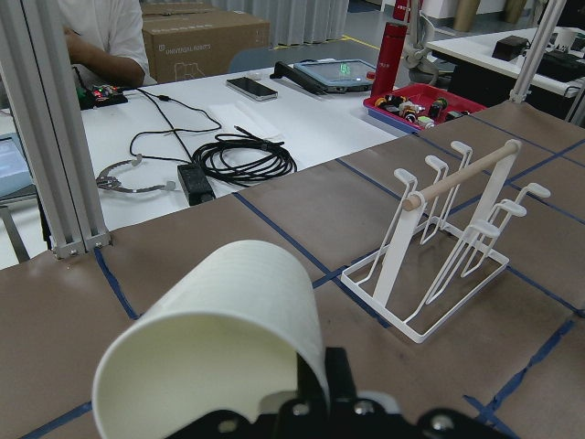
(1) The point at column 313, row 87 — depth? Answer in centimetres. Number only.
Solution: 131.0
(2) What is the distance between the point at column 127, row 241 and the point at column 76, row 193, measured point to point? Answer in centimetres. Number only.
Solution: 10.8
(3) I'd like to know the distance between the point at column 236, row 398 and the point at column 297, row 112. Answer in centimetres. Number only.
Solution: 107.2
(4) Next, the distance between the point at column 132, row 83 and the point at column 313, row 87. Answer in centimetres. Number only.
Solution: 61.1
